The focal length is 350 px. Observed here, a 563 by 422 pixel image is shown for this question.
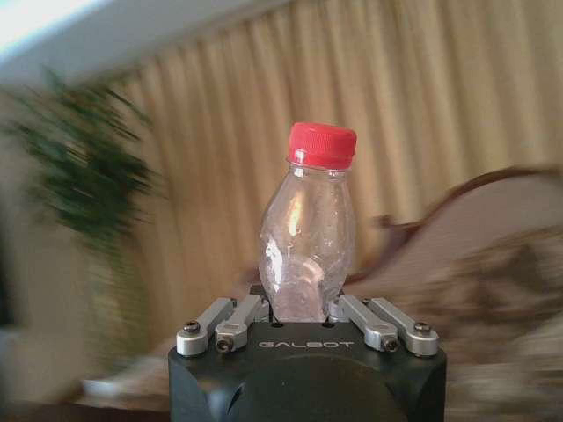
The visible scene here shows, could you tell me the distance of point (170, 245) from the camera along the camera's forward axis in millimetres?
2340

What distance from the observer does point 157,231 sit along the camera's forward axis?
236.1cm

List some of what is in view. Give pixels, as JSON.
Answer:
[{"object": "red cap", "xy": [323, 145]}, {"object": "bottle", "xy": [307, 249]}]

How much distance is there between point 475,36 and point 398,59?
0.38 m

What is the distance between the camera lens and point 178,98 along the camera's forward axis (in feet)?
7.39

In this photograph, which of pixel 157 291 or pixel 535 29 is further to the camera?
pixel 157 291

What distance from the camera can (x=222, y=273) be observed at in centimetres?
224.3

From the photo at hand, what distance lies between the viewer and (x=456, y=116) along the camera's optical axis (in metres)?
1.78

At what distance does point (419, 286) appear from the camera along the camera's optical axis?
123.4cm

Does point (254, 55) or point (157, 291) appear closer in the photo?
point (254, 55)

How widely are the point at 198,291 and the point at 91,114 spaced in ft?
4.12

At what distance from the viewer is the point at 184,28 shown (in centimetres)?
207.4

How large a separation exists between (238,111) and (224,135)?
176 millimetres

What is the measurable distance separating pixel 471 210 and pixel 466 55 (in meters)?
0.94

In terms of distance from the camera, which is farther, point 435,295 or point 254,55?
point 254,55

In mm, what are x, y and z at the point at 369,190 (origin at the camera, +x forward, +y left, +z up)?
(1896, -503, 127)

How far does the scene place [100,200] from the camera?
1673 millimetres

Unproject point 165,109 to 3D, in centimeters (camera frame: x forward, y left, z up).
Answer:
(228.5, 74.4, 69.3)
